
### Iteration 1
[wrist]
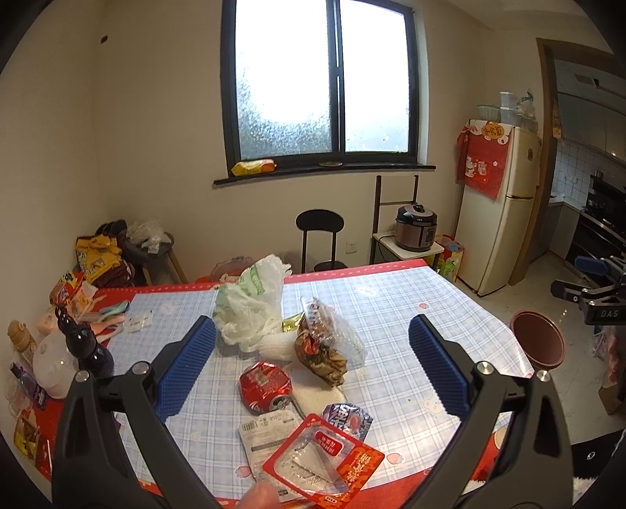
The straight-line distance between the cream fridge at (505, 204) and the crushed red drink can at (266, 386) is 5.7 feet.

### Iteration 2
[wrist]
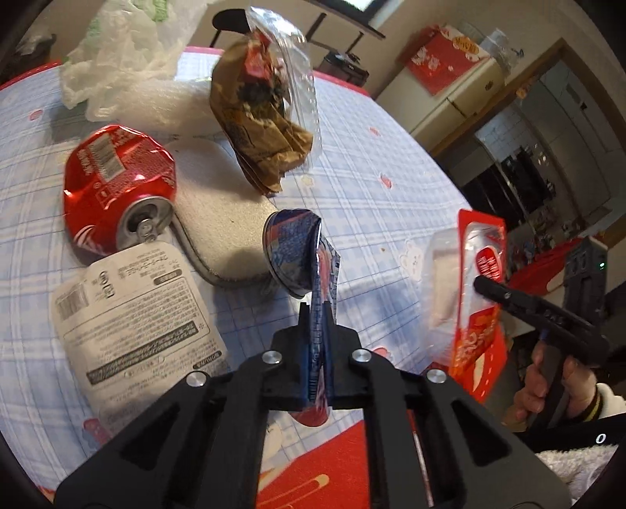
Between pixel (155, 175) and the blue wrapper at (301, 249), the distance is 0.4 feet.
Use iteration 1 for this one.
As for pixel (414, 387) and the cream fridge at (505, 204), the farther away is the cream fridge at (505, 204).
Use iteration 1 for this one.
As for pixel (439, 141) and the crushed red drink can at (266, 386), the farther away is pixel (439, 141).
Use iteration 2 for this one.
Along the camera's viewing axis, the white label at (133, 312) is 0.3 feet out.
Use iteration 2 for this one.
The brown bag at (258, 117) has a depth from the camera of 0.4 feet.
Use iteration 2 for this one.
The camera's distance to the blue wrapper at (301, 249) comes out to 0.4 feet.
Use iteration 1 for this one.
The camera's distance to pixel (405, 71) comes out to 4.4 feet.
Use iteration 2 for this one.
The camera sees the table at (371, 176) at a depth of 1.1 feet.
